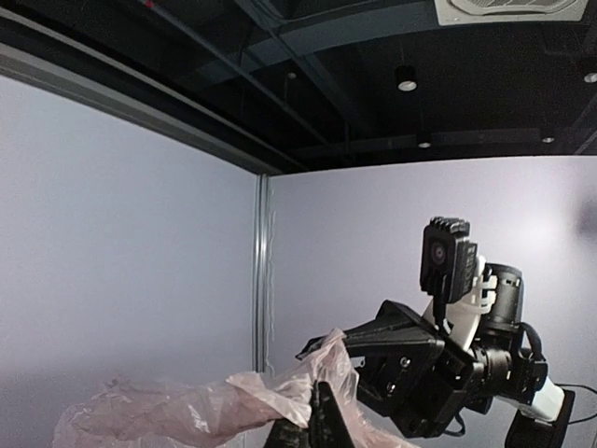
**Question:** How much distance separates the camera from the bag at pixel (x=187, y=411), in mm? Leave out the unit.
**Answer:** 78

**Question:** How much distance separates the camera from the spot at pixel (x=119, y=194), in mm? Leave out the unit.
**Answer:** 533

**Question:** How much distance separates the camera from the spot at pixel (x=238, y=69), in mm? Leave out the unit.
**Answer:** 2278

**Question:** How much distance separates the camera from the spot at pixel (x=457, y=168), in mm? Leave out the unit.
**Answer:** 717

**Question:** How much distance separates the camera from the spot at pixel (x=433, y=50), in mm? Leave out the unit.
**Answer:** 2234

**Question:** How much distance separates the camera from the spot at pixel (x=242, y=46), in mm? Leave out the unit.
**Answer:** 2148

